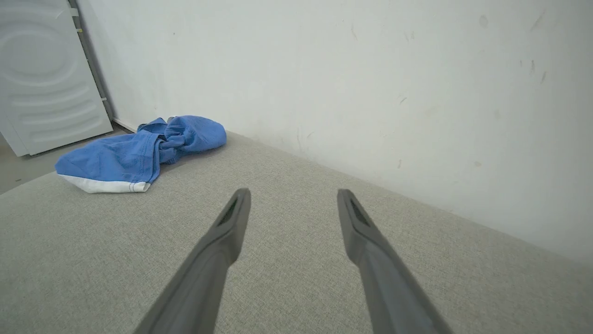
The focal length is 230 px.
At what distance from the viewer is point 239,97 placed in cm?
69.7

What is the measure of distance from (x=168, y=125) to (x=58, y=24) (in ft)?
4.190

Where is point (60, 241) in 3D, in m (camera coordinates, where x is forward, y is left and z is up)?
(0.263, 0.280, -0.089)

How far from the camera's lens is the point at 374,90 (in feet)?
1.469

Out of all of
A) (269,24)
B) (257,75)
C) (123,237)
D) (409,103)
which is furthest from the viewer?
(257,75)

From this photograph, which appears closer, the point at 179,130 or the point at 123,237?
the point at 123,237

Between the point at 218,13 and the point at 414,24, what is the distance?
49.9 centimetres

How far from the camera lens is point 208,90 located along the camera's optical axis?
76.9 centimetres

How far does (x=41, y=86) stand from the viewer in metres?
1.085

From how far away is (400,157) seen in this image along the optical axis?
0.471 metres

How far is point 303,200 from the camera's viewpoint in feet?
1.099

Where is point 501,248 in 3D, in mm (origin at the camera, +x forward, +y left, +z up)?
(284, -267, -104)

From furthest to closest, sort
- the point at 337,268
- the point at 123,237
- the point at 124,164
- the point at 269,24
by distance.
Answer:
the point at 269,24, the point at 124,164, the point at 123,237, the point at 337,268

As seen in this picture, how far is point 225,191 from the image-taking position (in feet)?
1.113

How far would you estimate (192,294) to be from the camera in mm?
64

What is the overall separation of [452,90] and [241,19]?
19.89 inches

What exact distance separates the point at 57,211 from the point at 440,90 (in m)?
0.613

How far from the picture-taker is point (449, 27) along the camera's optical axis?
0.338 meters

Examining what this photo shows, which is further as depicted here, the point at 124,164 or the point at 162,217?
the point at 124,164

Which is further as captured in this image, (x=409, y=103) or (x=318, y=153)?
(x=318, y=153)

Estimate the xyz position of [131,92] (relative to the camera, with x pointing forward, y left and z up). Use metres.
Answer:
(1.187, 0.857, 0.394)

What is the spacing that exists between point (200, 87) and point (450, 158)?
2.504 feet

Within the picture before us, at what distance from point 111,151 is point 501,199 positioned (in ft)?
2.197
